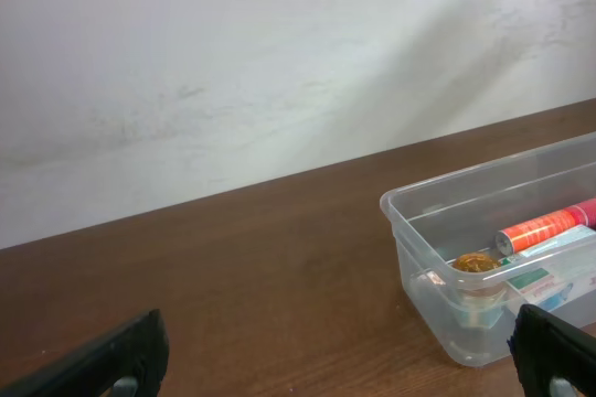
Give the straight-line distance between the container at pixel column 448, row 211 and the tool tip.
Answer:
Distance is 28.1 cm.
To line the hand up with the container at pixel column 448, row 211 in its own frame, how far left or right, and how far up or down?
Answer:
Move 10.5 cm right and 9.4 cm down.
